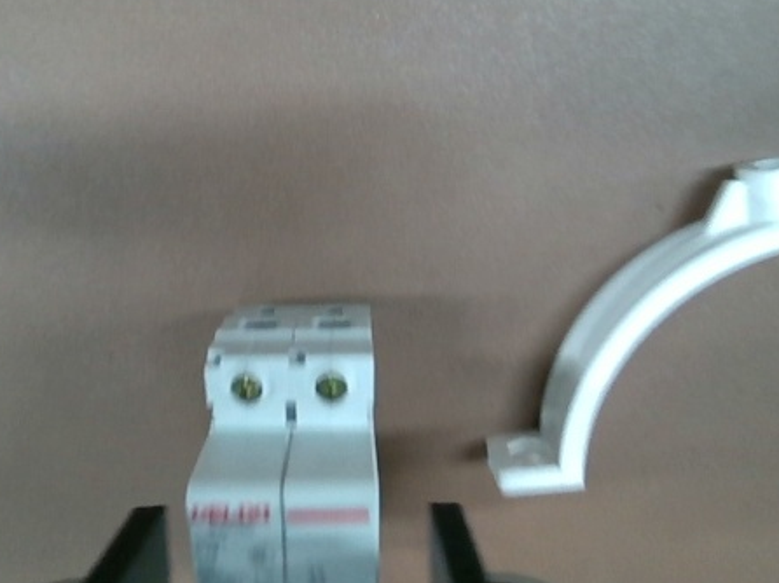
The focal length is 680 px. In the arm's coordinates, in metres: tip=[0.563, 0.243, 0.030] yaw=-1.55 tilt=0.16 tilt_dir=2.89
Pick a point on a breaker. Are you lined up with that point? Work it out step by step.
Breaker: pixel (289, 503)
Going straight down, the gripper lands at: (296, 533)
Offset right in the picture ≈ 0.002 m
Offset up in the picture ≈ 0.029 m
Picture right, in the arm's axes = (cos(yaw), sin(yaw)) = (cos(-1.55), sin(-1.55)) = (0.021, -1.000)
Picture up, in the arm's axes = (-sin(yaw), cos(yaw)) = (1.000, 0.021)
Move = offset right × picture right + offset up × picture up = 0.002 × (0.021, -1.000) + 0.029 × (1.000, 0.021) = (0.029, -0.001) m
Goal = tip + move = (0.563, 0.243) + (0.029, -0.001) = (0.592, 0.242) m
Distance to move = √(0.029² + (-0.001)²) = 0.029 m
Lined up (within 0.02 m)? 0.029 ≥ 0.02, so no
